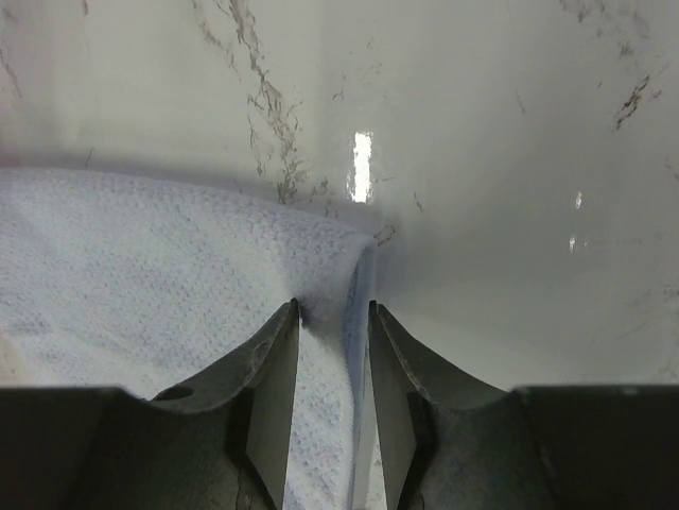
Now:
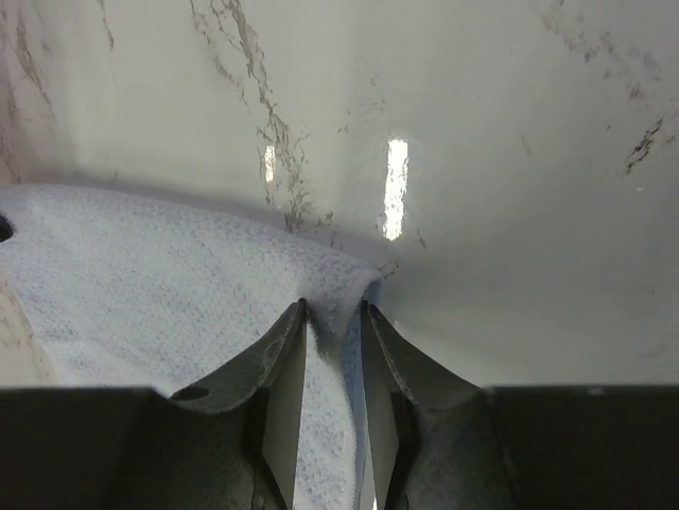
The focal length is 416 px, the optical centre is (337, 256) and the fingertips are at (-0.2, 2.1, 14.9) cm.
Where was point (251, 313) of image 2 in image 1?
[241, 288]
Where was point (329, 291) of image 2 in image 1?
[324, 257]
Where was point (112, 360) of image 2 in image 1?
[89, 350]
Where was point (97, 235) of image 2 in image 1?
[69, 217]
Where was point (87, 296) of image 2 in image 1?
[60, 285]
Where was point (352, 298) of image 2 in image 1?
[348, 263]
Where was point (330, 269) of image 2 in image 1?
[324, 236]
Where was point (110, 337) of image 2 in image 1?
[87, 326]
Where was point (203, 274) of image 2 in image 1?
[188, 251]
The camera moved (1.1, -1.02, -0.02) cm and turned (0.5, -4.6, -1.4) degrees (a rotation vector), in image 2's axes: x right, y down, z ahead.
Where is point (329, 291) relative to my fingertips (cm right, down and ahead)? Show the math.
Same point in image 1: (324, 257)
Lens distortion: small
With the camera's turn undone = (324, 257) rotated by (-0.5, 4.6, 1.4) degrees = (357, 261)
Shift in y = 261 - 291 = -30 px
Pixels from centre = 261 - 256 = 5 px
Depth = (focal length × move down - pixels from centre × move ahead) / shift = (416 × (-1.02) - 5 × (-0.02)) / (-30) = (-424.32 - (-0.1)) / (-30) = -424.22 / (-30) = 14.1 cm
Right of the camera = (x - centre x) × depth / focal length = (329 - 337) × 14.1 / 416 = -0.3 cm
Down from the camera = (y - centre y) × depth / focal length = (291 - 256) × 14.1 / 416 = 1.2 cm
From the fingertips = (right, down, depth) - fingertips = (-0.3, 1.2, 14.1) - (-0.2, 2.1, 14.9) = (-0.1, -0.9, -0.8) cm
Is that point where the fingertips would close? maybe
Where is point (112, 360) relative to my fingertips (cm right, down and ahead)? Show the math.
Same point in image 1: (89, 350)
Lens distortion: small
With the camera's turn undone = (89, 350) rotated by (-0.5, 4.6, 1.4) degrees = (130, 344)
Shift in x = 130 - 112 = 18 px
Pixels from centre = 130 - 337 = -207 px
Depth = (focal length × move right - pixels from centre × move ahead) / shift = (416 × 1.1 - (-207) × (-0.02)) / 18 = (457.6 - 4.14) / 18 = 453.46 / 18 = 25.2 cm
Right of the camera ≈ -13.8 cm
Down from the camera ≈ 6.4 cm
From the fingertips = (right, down, depth) - fingertips = (-13.8, 6.4, 25.2) - (-0.2, 2.1, 14.9) = (-13.6, 4.3, 10.3) cm
Is that point where the fingertips would close? no
